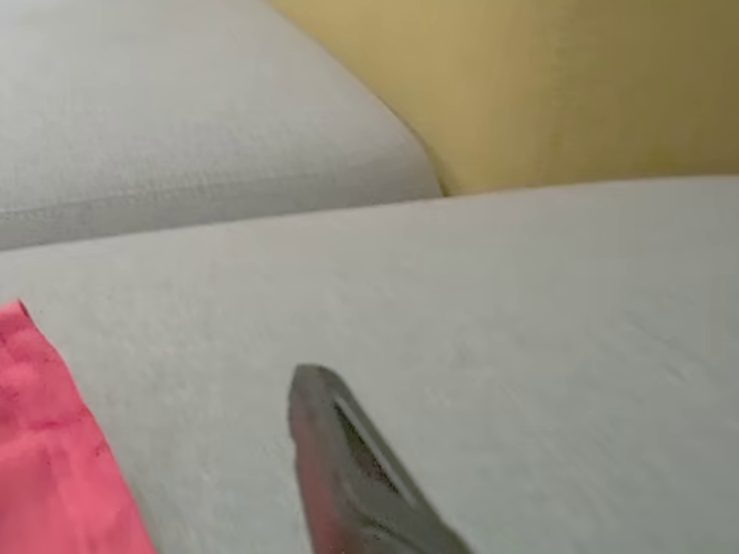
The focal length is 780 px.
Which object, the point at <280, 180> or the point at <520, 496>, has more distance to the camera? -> The point at <280, 180>.
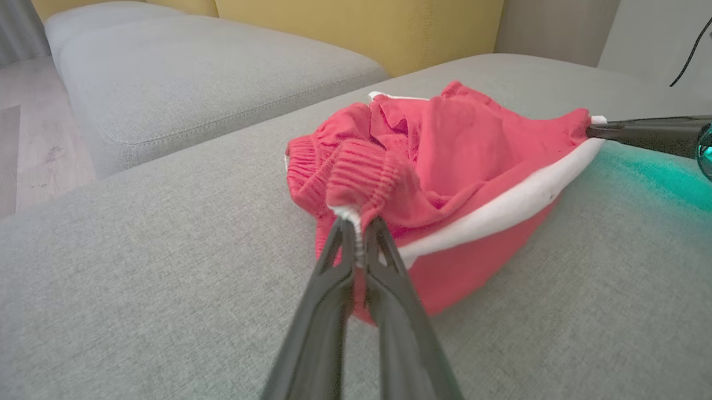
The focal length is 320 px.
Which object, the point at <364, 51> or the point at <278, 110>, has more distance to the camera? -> The point at <364, 51>.
